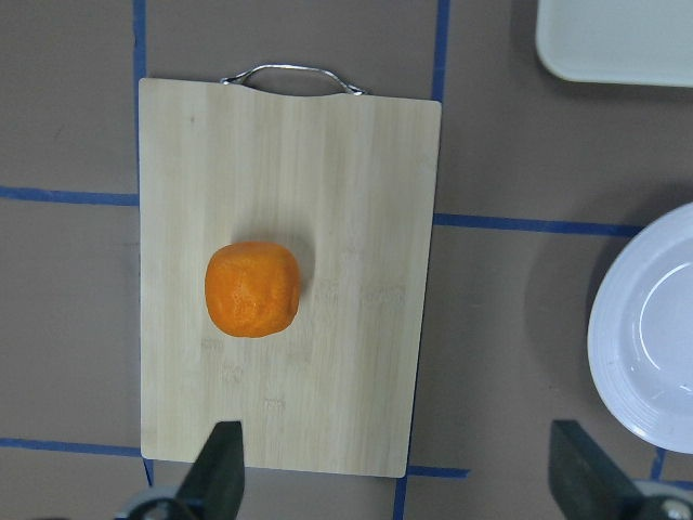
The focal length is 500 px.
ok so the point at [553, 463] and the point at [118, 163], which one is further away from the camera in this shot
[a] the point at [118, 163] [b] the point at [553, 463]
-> [a] the point at [118, 163]
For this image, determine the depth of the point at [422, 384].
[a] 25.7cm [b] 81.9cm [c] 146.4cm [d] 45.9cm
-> [d] 45.9cm
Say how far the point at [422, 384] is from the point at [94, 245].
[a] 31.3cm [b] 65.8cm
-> [a] 31.3cm
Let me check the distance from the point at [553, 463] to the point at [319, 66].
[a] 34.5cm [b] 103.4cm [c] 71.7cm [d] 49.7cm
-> [a] 34.5cm
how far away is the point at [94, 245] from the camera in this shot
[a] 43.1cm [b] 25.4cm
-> [a] 43.1cm
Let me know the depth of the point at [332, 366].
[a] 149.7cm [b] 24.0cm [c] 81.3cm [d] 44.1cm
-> [d] 44.1cm
